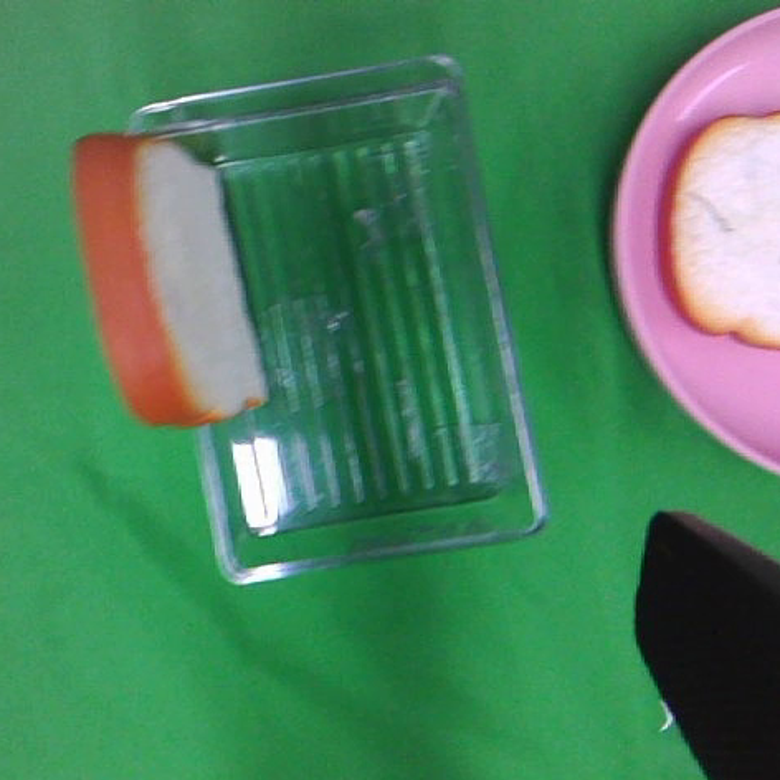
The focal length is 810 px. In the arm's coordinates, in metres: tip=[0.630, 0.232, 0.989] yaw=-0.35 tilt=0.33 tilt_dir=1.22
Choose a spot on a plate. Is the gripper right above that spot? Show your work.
Plate: pixel (770, 404)
Where the gripper would land: (297, 411)
Offset right in the image ≈ 0.213 m
Offset up in the image ≈ 0.009 m
Image right, in the arm's axes = (cos(yaw), sin(yaw)) = (cos(-0.35), sin(-0.35)) = (0.939, -0.343)
Image up, in the arm's axes = (-sin(yaw), cos(yaw)) = (0.343, 0.939)
Move = offset right * image right + offset up * image up = 0.213 * (0.939, -0.343) + 0.009 * (0.343, 0.939) = (0.203, -0.065) m
Target = tip + move = (0.630, 0.232) + (0.203, -0.065) = (0.833, 0.167) m
Distance to move = sqrt(0.203^2 + (-0.065)^2) = 0.213 m
Lined up (within 0.02 m)? 0.213 >= 0.02, so no
